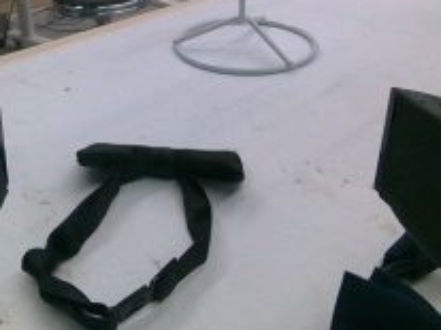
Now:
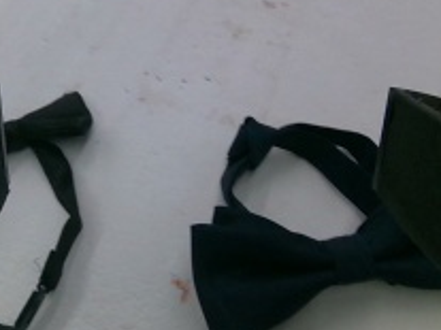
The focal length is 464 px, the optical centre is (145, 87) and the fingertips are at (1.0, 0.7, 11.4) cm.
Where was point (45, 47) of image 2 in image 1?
[214, 114]
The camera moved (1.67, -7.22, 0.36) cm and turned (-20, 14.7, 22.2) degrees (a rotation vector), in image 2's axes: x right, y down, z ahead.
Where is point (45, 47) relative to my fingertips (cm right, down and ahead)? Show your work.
Match in image 1: (214, 114)
Lens distortion: small
Corrected for the turn = (214, 114) rotated by (20, -14.7, -22.2) degrees = (69, -54)
Disparity in y = -54 − 47 = -101 px
Pixels from centre = -54 − 87 = -141 px
Depth = (focal length × move down − pixels from centre × move ahead) ÷ disparity = (464 × (-7.22) − (-141) × 0.36) ÷ (-101) = (-3350.08 − (-50.76)) ÷ (-101) = -3299.32 ÷ (-101) = 32.7 cm
Right of the camera = (x − centre x) × depth ÷ focal length = (45 − 145) × 32.7 ÷ 464 = -7.0 cm
Down from the camera = (y − centre y) × depth ÷ focal length = (47 − 87) × 32.7 ÷ 464 = -2.8 cm
Offset = (right, down, depth) − fingertips = (-7.0, -2.8, 32.7) − (1.0, 0.7, 11.4) = (-8.0, -3.5, 21.3) cm
Between the fingers? no
